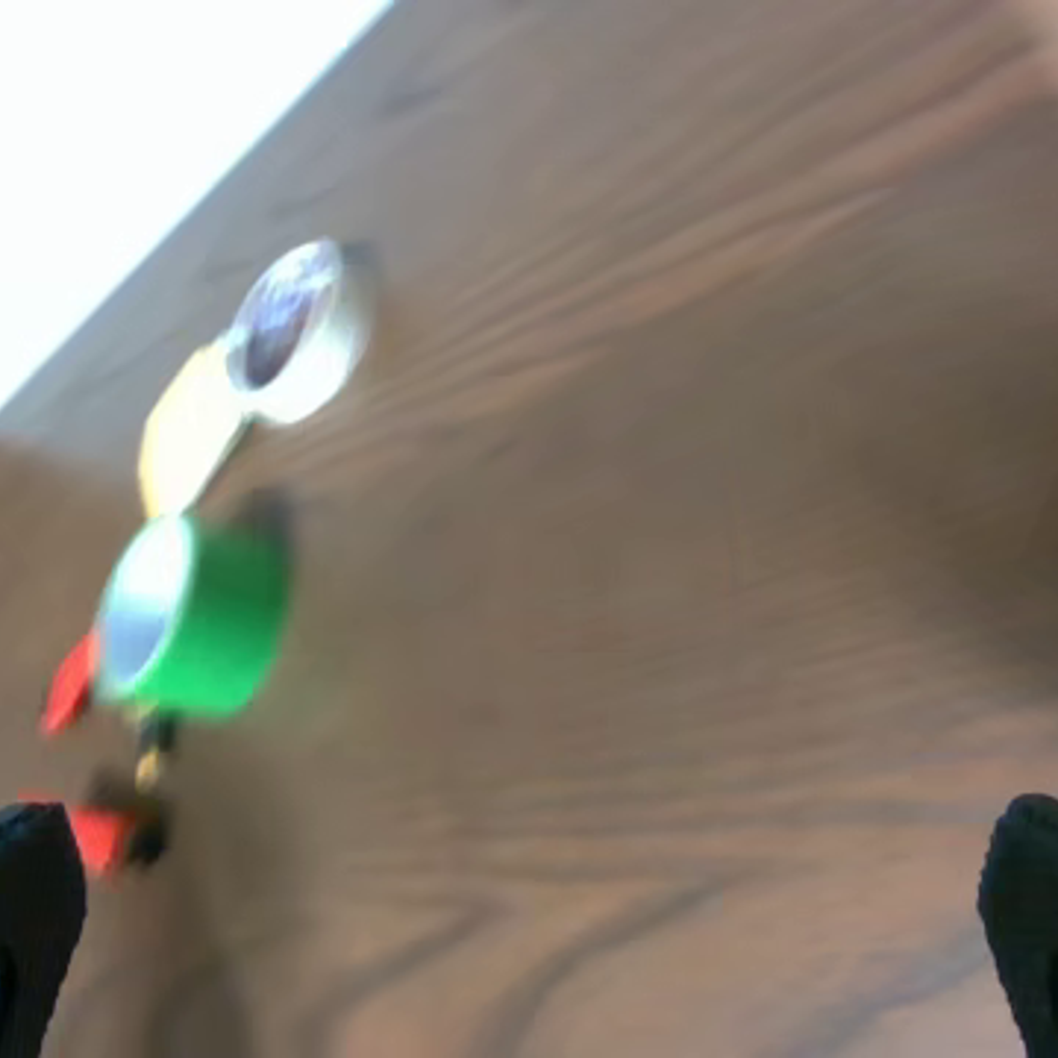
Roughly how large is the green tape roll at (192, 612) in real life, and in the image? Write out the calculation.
Real span ≈ 8.2 cm
Edges: (171, 708), (209, 527)
Apparent span = √((209 - 171)² + (708 - 527)²) = 185 px
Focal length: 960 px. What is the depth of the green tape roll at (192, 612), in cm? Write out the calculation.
Distance = focal length × real span / apparent span = 960 × 8.2 / 185 = 42.6 cm
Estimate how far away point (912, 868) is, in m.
0.21
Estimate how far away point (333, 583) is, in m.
0.42
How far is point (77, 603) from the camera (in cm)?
63.4
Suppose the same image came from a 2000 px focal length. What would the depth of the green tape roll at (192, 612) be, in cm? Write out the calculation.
Distance = focal length × real span / apparent span = 2000 × 8.2 / 185 = 88.6 cm
